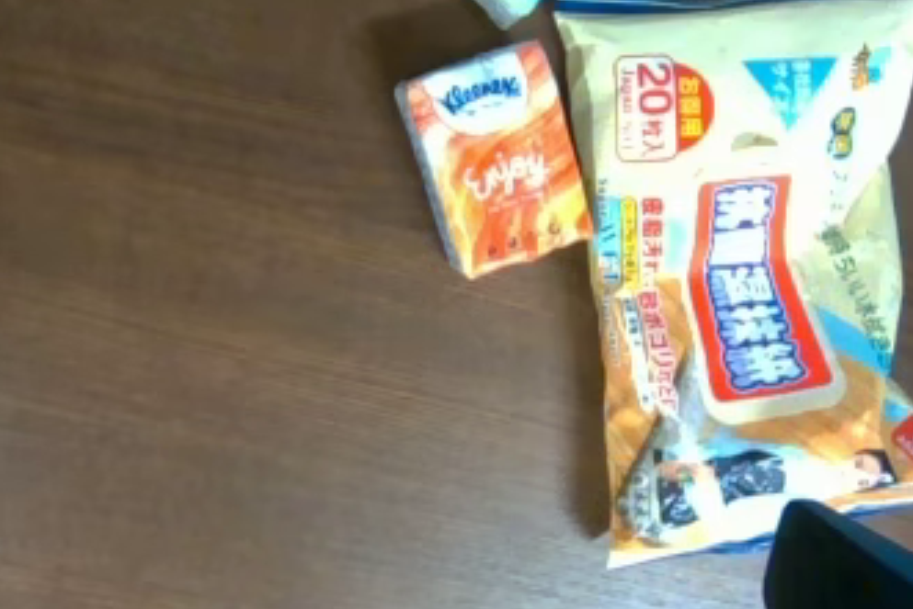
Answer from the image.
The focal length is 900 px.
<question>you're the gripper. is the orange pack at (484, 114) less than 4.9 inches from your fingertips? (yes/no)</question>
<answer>No</answer>
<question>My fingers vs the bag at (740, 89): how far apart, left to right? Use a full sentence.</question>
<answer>The lateral offset of the bag at (740, 89) from the gripper fingertips is 5.7 inches to the right.</answer>
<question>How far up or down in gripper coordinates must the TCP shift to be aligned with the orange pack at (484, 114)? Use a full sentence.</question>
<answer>The up/down move of the end effector in its own frame that lines it up with the orange pack at (484, 114) is 1.0 inches down.</answer>
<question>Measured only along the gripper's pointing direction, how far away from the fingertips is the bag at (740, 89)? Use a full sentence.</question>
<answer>Looking down the gripper's axis, the fingertips are behind the bag at (740, 89) by 9.4 inches.</answer>
